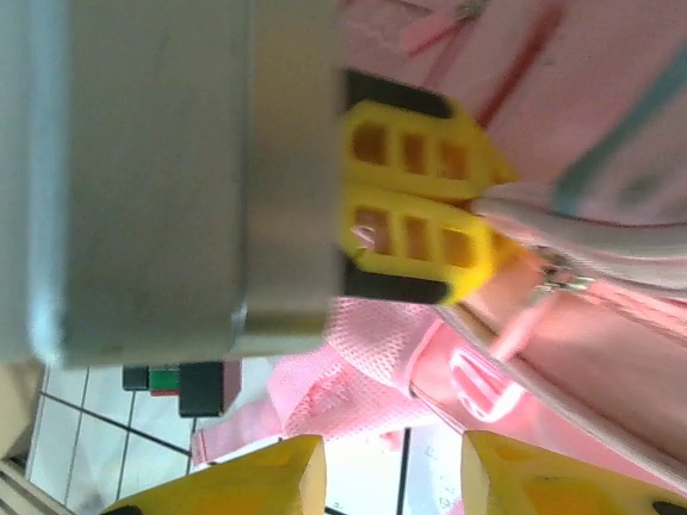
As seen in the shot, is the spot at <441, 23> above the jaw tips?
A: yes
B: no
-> A
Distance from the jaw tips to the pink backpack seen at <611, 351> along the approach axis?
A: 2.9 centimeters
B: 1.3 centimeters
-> A
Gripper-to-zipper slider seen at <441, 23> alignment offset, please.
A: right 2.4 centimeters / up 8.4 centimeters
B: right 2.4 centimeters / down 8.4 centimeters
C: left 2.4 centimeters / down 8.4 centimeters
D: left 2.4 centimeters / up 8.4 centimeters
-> A
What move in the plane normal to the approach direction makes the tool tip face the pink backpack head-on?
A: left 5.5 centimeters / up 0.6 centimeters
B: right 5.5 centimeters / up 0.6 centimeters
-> B
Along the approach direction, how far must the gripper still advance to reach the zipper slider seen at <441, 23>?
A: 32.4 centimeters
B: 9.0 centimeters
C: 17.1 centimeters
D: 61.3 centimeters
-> C
